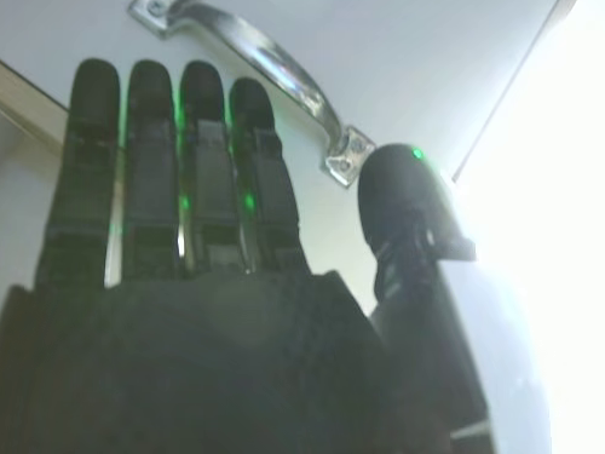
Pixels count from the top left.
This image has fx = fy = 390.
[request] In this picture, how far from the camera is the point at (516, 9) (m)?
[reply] approx. 0.252 m
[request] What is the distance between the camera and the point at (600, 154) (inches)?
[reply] approx. 18.9 in
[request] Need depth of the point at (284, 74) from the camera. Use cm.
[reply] approx. 18.8 cm
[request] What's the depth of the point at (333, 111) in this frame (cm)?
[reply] approx. 20.9 cm
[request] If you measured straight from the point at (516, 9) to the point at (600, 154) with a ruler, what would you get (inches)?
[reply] approx. 13.1 in
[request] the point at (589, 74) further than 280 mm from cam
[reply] yes
